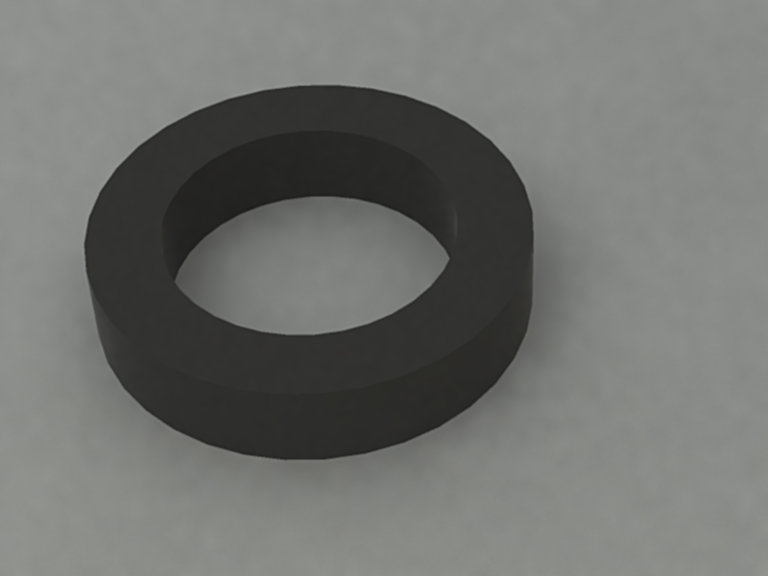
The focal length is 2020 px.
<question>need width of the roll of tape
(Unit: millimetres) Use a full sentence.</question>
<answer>The breadth of the roll of tape is about 112 mm.</answer>
